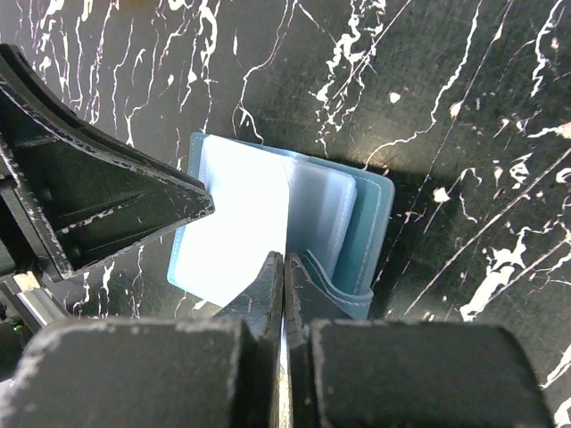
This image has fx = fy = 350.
### Between the point at [412, 102] and the point at [307, 29], what's closest to the camera?
The point at [412, 102].

### Relative to the camera, is the point at [113, 284] nearer than the point at [255, 152]? (yes/no)
No.

### Camera-to-point at [366, 132] range? Use centimeters.
16.7 centimetres.

### Pick the farther one: the point at [434, 242] or the point at [196, 255].
The point at [196, 255].

### Roughly how far is the point at [196, 255] from the point at [307, 29] in the actual scene? Use centimeters.
14.7 centimetres.

